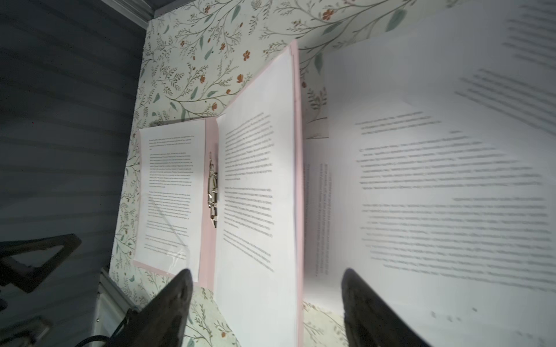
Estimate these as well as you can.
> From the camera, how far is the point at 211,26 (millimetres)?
412 millimetres
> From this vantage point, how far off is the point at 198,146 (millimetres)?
399 millimetres
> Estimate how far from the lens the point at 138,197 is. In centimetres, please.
51.4 centimetres
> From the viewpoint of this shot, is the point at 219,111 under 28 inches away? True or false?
true
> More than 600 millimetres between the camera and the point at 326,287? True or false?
false
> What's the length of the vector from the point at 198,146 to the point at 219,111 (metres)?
0.080 metres
